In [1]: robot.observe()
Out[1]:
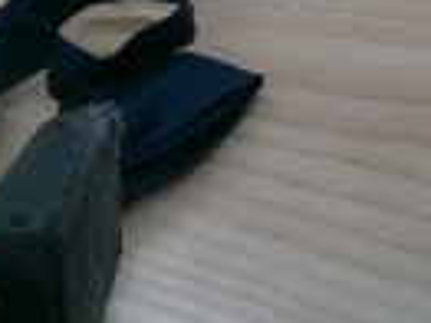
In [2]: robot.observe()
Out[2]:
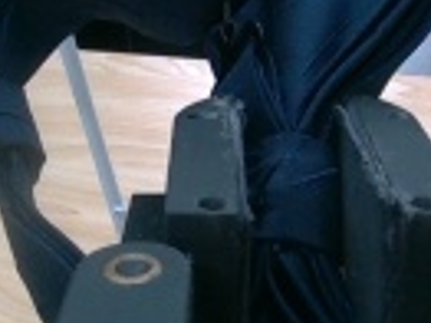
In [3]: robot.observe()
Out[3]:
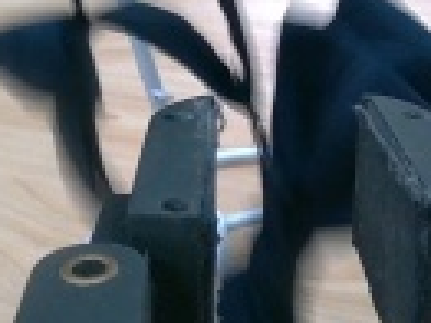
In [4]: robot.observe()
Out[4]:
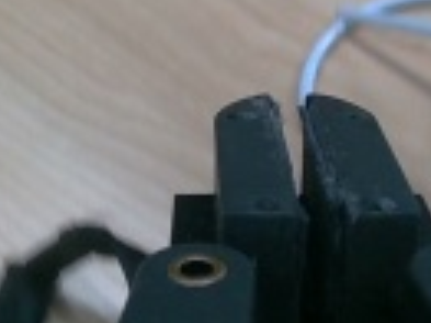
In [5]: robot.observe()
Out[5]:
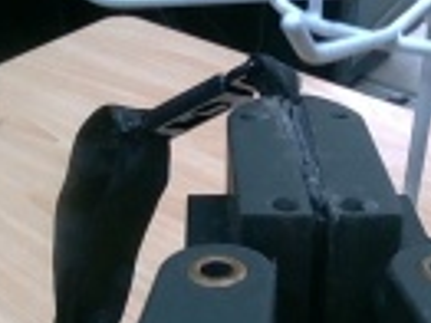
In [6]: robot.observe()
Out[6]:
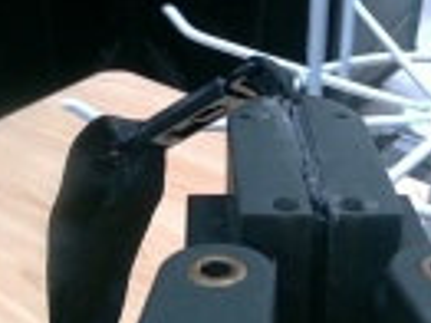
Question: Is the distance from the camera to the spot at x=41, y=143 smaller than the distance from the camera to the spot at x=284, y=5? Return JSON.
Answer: {"value": true}

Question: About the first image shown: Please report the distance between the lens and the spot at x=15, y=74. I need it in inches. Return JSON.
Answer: {"value_in": 8.0}

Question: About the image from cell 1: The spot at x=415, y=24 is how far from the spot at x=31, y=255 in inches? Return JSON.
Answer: {"value_in": 5.6}

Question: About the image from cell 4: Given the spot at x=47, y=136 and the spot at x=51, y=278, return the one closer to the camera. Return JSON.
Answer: {"value": "spot at x=51, y=278"}

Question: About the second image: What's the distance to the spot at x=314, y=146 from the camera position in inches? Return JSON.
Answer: {"value_in": 4.0}

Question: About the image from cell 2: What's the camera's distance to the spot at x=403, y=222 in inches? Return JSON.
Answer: {"value_in": 2.9}

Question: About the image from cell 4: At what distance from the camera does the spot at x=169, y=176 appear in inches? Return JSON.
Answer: {"value_in": 8.9}

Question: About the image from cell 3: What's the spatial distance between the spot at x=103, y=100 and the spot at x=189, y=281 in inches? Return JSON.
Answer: {"value_in": 13.1}

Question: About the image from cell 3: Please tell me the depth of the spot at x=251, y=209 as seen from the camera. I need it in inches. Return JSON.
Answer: {"value_in": 11.8}

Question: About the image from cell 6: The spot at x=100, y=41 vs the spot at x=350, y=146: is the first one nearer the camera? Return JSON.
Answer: {"value": false}

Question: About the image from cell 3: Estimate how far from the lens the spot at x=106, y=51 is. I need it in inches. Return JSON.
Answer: {"value_in": 17.4}

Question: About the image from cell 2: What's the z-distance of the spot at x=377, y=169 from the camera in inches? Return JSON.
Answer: {"value_in": 3.3}

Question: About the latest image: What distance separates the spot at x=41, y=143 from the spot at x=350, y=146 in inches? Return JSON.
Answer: {"value_in": 19.7}

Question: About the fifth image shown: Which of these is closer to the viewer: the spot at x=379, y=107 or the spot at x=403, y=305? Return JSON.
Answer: {"value": "spot at x=403, y=305"}

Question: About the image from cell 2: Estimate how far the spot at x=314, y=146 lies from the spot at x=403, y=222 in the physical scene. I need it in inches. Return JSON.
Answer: {"value_in": 1.1}

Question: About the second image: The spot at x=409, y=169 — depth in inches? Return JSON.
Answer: {"value_in": 3.2}

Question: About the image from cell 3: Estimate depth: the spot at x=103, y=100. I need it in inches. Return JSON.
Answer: {"value_in": 15.8}

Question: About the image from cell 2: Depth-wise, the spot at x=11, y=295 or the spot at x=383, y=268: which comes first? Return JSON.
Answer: {"value": "spot at x=383, y=268"}

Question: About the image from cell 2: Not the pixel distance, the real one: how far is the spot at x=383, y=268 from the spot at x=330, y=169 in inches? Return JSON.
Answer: {"value_in": 0.9}

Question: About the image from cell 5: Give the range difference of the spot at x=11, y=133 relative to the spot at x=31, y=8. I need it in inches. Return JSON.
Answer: {"value_in": -34.5}

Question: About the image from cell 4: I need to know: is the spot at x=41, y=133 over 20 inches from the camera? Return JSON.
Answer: {"value": false}

